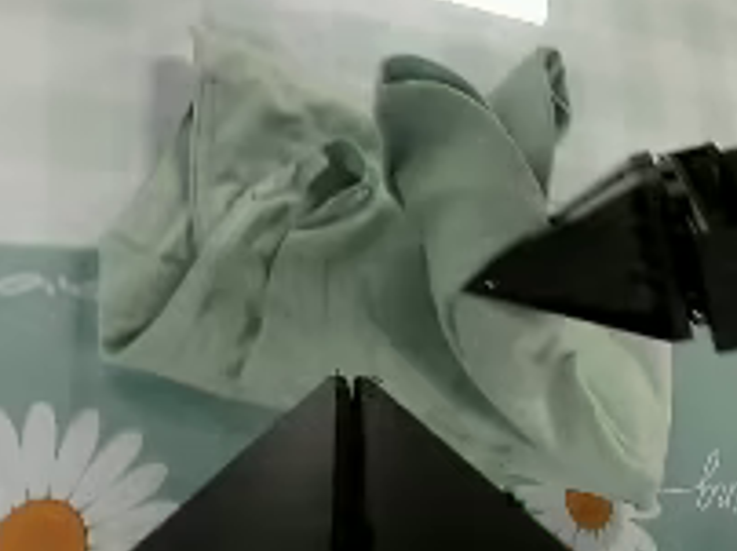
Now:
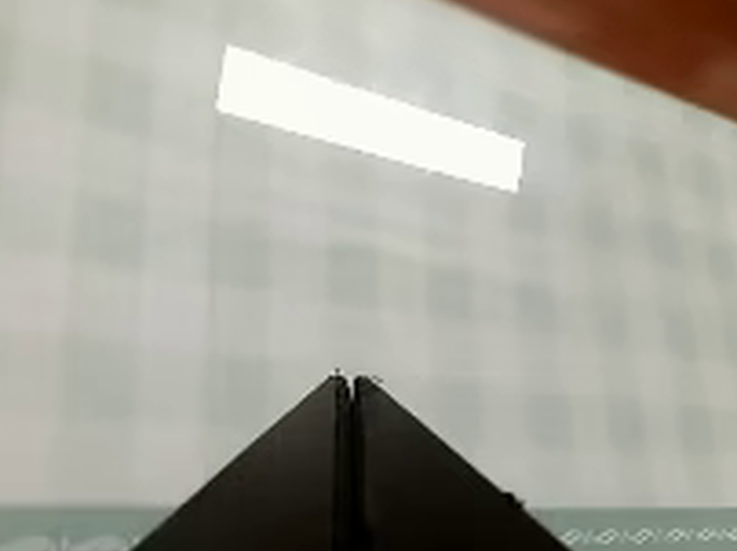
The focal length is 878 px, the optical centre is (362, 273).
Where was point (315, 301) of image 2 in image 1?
[322, 67]
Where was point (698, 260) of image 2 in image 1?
[735, 48]
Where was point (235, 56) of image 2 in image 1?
out of view
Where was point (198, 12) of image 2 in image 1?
out of view
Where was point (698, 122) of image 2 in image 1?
out of view
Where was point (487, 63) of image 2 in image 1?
out of view
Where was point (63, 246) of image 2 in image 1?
out of view
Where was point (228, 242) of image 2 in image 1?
out of view
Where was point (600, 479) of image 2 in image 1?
hidden
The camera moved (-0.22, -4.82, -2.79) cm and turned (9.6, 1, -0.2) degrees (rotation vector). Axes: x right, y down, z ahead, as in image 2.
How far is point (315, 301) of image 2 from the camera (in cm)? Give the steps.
Match in image 1: (322, 67)
Lens distortion: small
With the camera's turn undone = (322, 67) rotated by (-9.6, -1, 0.2) degrees = (308, 217)
Shift in y = 217 − 301 = -84 px
Pixels from centre = 217 − 273 = -56 px
Depth = (focal length × move down − pixels from centre × move ahead) / shift = (878 × (-4.82) − (-56) × (-2.79)) / (-84) = (-4231.96 − 156.24) / (-84) = -4388.2 / (-84) = 52.2 cm
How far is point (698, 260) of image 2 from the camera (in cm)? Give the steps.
Match in image 1: (735, 48)
Lens distortion: small
With the camera's turn undone = (735, 48) rotated by (-9.6, -1, 0.2) degrees = (708, 202)
Shift in y = 202 − 260 = -58 px
Pixels from centre = 202 − 273 = -71 px
Depth = (focal length × move down − pixels from centre × move ahead) / shift = (878 × (-4.82) − (-71) × (-2.79)) / (-58) = (-4231.96 − 198.09) / (-58) = -4430.05 / (-58) = 76.4 cm
